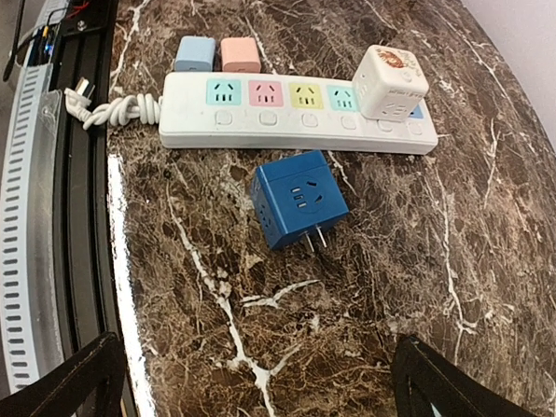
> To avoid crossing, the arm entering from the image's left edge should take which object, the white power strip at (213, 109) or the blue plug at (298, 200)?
the white power strip
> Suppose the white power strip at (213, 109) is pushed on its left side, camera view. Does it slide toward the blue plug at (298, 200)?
yes
